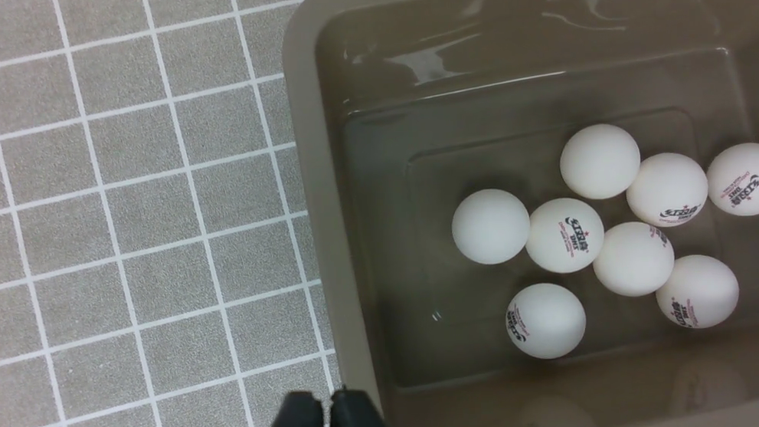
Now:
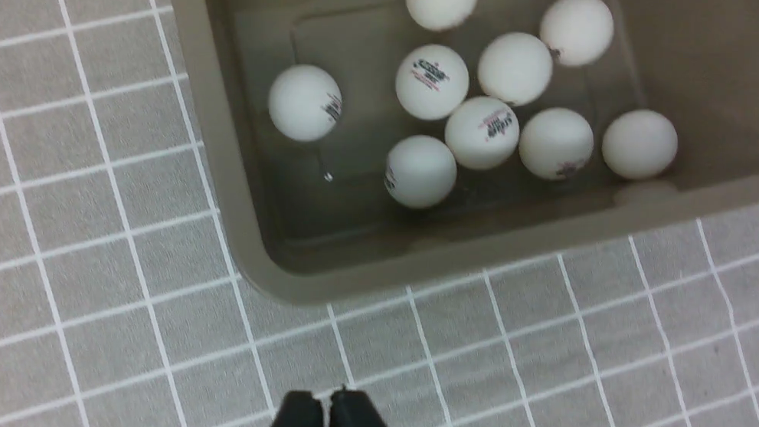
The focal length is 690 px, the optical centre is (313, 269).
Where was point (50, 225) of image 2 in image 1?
[164, 367]
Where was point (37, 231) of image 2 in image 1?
[152, 373]
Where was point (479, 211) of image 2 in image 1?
[605, 358]
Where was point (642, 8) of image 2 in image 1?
out of view
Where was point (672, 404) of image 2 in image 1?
out of view
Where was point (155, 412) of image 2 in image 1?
out of view
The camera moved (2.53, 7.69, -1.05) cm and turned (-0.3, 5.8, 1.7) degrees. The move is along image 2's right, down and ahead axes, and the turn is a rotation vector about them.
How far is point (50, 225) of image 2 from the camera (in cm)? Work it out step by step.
In image 1: (164, 367)
Lens distortion: small
Without the rotation = (164, 367) rotated by (0.3, -5.8, -1.7) degrees = (92, 371)
Parallax in y = 371 - 225 = 146 px
Pixels from centre = 371 - 269 = 102 px
Depth = (focal length * move down - pixels from centre * move ahead) / parallax = (690 * 7.69 - 102 * (-1.05)) / 146 = (5306.1 - (-107.1)) / 146 = 5413.2 / 146 = 37.1 cm
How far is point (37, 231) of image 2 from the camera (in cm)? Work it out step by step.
In image 1: (152, 373)
Lens distortion: small
Without the rotation = (152, 373) rotated by (0.3, -5.8, -1.7) degrees = (80, 378)
Parallax in y = 378 - 231 = 147 px
Pixels from centre = 378 - 269 = 109 px
Depth = (focal length * move down - pixels from centre * move ahead) / parallax = (690 * 7.69 - 109 * (-1.05)) / 147 = (5306.1 - (-114.45)) / 147 = 5420.55 / 147 = 36.9 cm
